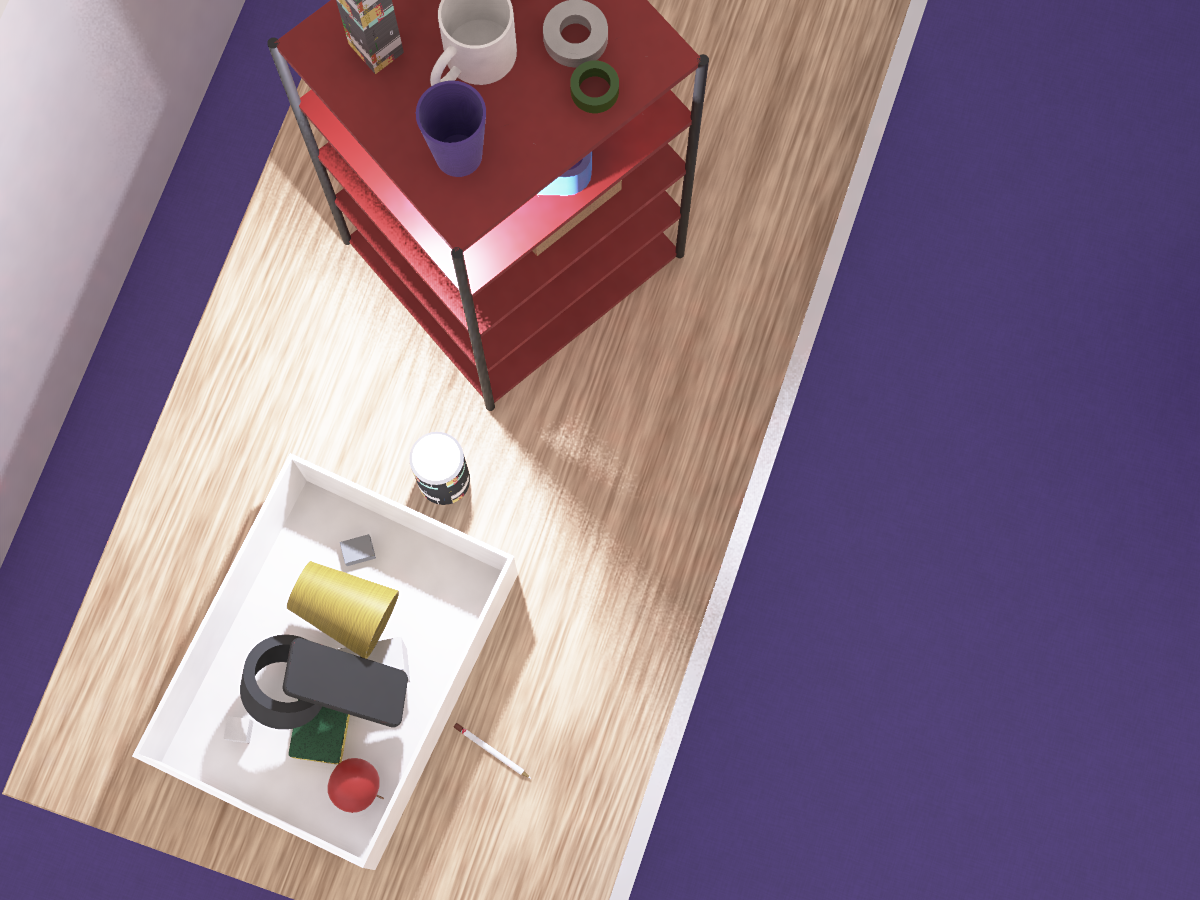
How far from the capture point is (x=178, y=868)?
2841 millimetres

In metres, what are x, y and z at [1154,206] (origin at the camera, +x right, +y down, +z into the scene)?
(0.930, -0.408, 3.105)

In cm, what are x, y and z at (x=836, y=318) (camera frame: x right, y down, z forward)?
(39.1, -21.7, 305.7)

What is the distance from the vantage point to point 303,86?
2486mm

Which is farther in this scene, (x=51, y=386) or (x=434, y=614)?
(x=51, y=386)

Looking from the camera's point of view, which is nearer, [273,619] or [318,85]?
[318,85]

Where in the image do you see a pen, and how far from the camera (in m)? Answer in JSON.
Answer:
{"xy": [490, 750], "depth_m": 2.263}

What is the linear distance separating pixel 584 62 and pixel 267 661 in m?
0.844

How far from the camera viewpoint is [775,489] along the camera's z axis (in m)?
2.986

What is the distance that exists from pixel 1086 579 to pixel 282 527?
1.332 metres

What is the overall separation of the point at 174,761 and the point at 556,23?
1022 mm

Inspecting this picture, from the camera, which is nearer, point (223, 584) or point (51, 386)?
point (223, 584)

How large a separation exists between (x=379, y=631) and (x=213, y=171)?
1173mm

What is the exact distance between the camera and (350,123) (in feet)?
6.100

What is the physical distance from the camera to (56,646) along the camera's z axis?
292.4 centimetres

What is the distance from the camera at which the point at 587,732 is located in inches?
89.60

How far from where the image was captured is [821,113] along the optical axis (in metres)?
2.476

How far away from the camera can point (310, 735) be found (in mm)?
2246
